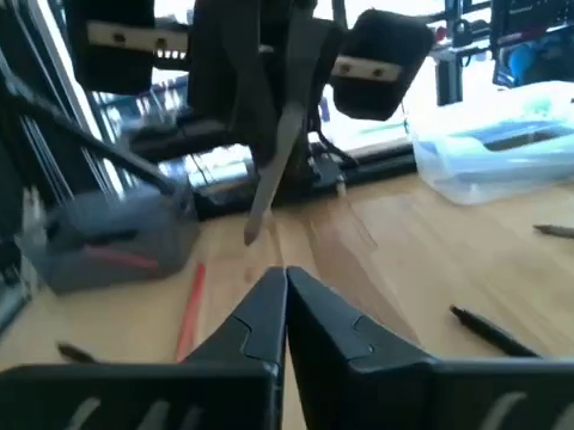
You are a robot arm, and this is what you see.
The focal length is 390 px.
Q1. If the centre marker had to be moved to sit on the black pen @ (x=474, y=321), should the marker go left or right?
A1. Right

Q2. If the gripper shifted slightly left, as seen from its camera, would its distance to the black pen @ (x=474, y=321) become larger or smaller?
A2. Larger

